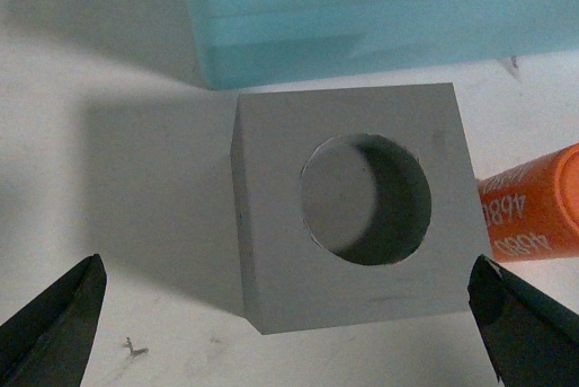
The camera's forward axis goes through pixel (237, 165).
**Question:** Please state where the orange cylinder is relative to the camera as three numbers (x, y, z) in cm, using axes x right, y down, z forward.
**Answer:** (12.4, 1.5, 18.1)

